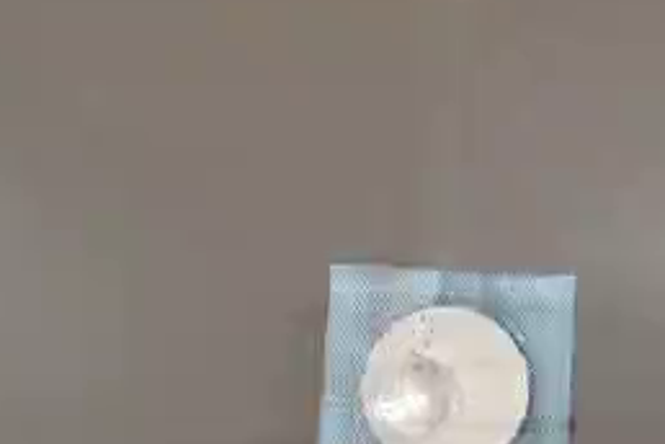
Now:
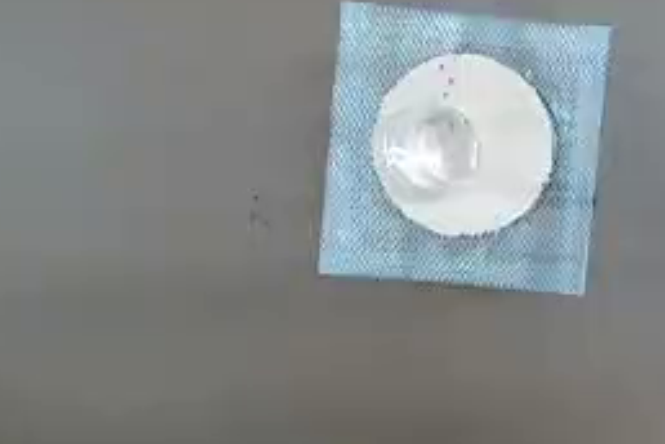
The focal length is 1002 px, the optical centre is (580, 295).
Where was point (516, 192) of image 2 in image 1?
[497, 429]
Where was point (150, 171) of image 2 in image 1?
[153, 419]
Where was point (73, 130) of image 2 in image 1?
[82, 384]
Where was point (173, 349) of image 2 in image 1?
out of view
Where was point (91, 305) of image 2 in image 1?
out of view
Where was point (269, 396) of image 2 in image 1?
out of view
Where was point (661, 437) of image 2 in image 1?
out of view
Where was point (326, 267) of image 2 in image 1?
out of view
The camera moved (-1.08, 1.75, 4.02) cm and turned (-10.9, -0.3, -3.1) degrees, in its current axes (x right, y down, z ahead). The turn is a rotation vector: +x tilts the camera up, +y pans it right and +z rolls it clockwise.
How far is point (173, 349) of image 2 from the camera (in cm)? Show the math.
In image 1: out of view, so can't triangulate
Estimated depth ≈ 60.8 cm
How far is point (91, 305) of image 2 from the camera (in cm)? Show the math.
In image 1: out of view, so can't triangulate
Estimated depth ≈ 60.6 cm
